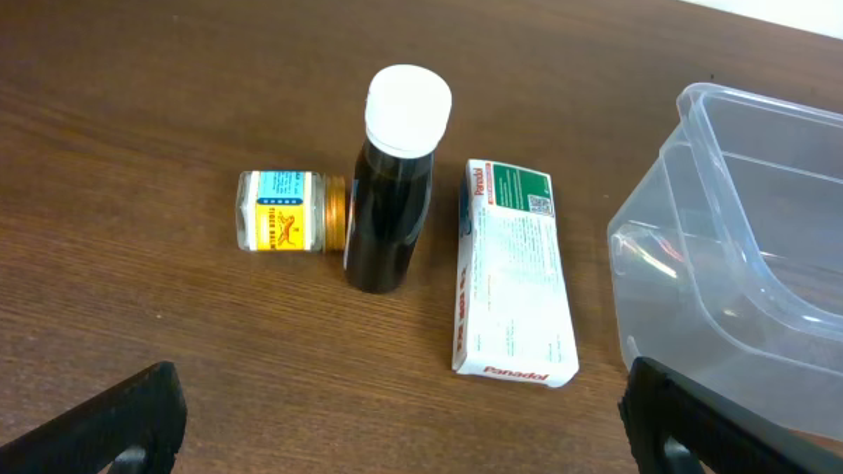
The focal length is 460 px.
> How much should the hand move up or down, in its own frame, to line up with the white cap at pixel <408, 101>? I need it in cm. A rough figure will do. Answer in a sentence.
The TCP, moving up or down in the end effector's frame to center on the white cap at pixel <408, 101>, needs to go 4 cm up.
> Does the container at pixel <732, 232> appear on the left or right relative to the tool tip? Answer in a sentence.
With the gripper as reference, the container at pixel <732, 232> sits to the right.
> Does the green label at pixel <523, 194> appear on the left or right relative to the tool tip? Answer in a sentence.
With the gripper as reference, the green label at pixel <523, 194> sits to the right.
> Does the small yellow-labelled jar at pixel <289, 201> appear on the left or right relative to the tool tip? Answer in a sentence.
With the gripper as reference, the small yellow-labelled jar at pixel <289, 201> sits to the left.
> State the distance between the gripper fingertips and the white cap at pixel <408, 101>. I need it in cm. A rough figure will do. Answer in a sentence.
The distance from the fingertips to the white cap at pixel <408, 101> is 10 cm.
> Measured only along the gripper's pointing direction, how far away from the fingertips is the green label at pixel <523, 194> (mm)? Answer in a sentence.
The approach depth from the fingertips to the green label at pixel <523, 194> is about 167 mm.
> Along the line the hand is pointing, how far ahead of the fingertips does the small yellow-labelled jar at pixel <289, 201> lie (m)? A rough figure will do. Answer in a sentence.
Measured along the approach axis, the fingertips are short of the small yellow-labelled jar at pixel <289, 201> by 0.12 m.
